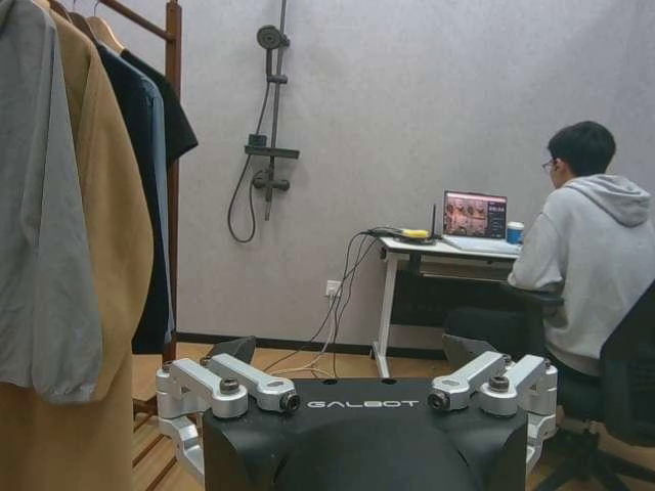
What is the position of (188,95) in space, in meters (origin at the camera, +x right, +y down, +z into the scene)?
(-0.704, -0.777, 2.013)

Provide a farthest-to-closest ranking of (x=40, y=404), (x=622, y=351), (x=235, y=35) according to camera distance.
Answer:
(x=235, y=35), (x=622, y=351), (x=40, y=404)

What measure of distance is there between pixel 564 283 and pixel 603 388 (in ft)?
1.005

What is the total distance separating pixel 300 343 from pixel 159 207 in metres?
1.568

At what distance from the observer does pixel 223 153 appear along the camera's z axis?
2070 millimetres

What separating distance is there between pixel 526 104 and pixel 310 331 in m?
1.656

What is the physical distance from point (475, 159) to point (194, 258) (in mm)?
1573

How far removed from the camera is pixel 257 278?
7.206 feet

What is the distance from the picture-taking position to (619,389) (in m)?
1.069

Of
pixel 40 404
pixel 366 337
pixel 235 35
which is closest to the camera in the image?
pixel 40 404

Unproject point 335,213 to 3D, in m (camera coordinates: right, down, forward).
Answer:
(0.029, -0.200, 2.147)

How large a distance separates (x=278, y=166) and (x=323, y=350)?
103.3 centimetres

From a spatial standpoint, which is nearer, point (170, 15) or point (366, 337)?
point (170, 15)

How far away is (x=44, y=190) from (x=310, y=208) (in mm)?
1579

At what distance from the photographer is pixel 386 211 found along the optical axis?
215.4 centimetres

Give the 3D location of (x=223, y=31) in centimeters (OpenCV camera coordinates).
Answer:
(-51.8, -107.4, 196.3)

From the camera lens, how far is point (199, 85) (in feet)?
6.578

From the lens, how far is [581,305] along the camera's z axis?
1.197m

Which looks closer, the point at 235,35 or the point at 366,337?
the point at 235,35

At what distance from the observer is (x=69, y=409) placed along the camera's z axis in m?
0.737

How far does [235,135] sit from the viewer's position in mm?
2055

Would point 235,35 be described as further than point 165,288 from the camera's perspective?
Yes

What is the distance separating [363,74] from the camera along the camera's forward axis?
2.023 meters
